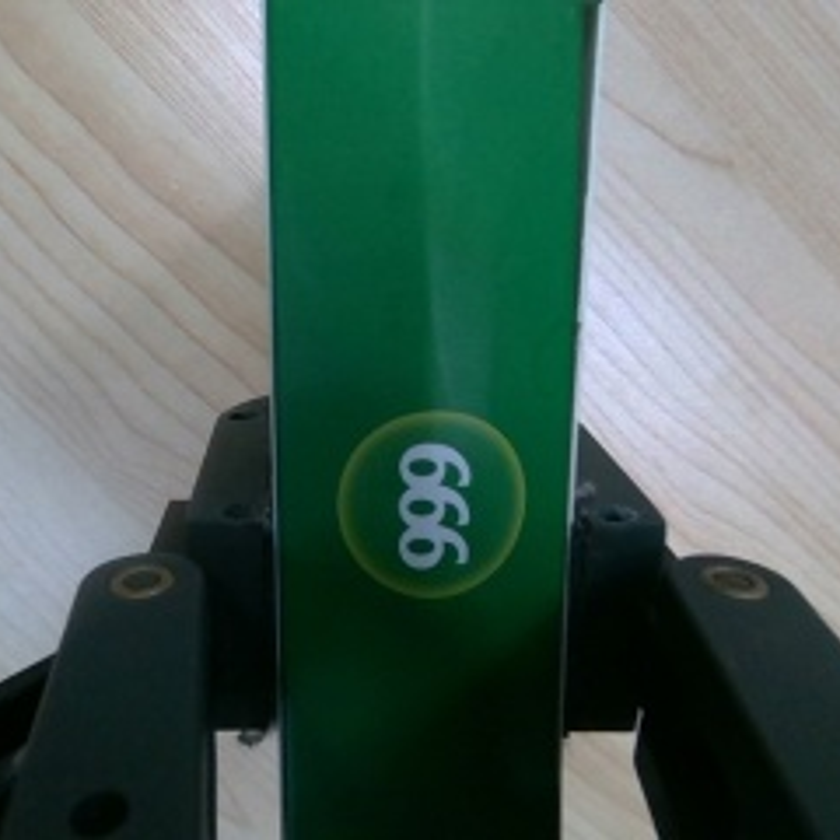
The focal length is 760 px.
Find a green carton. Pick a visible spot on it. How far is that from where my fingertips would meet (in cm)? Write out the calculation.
Where the fingertips would meet: at (391, 463), depth ~ 11.2 cm
Green carton: at (428, 92), depth ~ 6.8 cm
Ahead = object depth - fingertip depth = 6.8 - 11.2 = -4.4 cm
Right of the fingertips ~ 0.0 cm
Down from the fingertips ~ -3.6 cm
Distance = sqrt(ahead**2 + right**2 + down**2) = sqrt((-4.4)**2 + 0.0**2 + (-3.6)**2) = 5.7 cm
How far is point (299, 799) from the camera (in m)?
0.080
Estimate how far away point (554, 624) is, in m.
0.076
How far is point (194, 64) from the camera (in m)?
0.190
